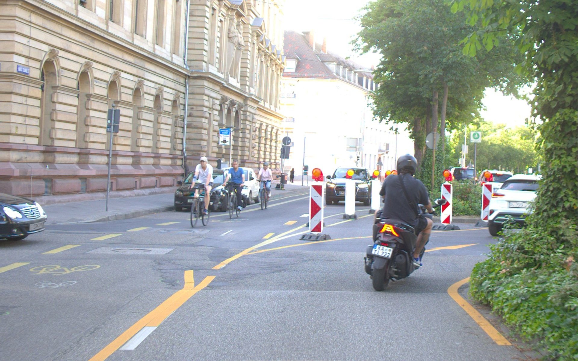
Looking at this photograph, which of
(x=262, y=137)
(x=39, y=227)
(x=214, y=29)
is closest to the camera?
(x=39, y=227)

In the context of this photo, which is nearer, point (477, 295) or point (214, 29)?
point (477, 295)

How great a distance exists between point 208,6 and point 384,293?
38587 mm

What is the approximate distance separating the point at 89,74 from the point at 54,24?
4.19 metres

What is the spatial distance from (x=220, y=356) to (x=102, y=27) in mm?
26260

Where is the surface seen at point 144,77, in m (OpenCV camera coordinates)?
(-5.52, -3.83, 39.95)

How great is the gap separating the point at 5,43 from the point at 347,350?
2104cm

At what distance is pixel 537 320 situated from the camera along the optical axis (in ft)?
29.9

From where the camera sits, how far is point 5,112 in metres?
27.5

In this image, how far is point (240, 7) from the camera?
5660cm

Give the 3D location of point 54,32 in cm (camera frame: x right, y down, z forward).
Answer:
(-666, -412, 2955)

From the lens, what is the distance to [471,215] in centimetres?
3127

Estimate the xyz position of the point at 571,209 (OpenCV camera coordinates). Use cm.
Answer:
(301, 34, 1089)

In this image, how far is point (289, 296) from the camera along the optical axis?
1215 centimetres

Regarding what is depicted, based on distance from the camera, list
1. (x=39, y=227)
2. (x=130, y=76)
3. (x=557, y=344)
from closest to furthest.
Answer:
(x=557, y=344) < (x=39, y=227) < (x=130, y=76)

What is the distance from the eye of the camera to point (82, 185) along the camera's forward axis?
32.3m

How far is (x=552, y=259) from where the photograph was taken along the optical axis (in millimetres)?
10399

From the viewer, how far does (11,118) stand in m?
27.5

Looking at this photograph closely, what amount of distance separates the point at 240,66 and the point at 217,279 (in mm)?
45716

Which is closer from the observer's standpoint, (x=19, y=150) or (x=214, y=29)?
(x=19, y=150)

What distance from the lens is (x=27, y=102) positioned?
27917mm

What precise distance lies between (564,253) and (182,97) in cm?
3692
